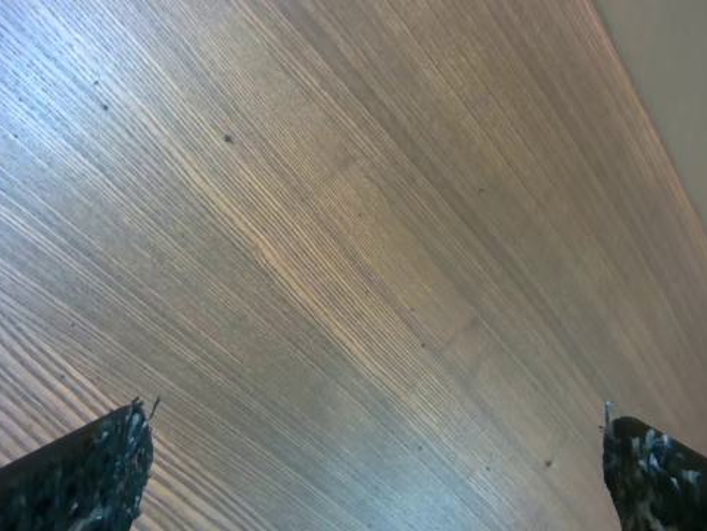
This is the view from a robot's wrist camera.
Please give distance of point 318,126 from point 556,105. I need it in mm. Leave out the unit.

224

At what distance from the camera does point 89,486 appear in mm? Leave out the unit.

79

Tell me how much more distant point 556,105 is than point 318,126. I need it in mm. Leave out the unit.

79

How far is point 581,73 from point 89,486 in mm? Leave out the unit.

476

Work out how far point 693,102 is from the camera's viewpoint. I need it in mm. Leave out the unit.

421

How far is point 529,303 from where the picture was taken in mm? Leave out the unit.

417

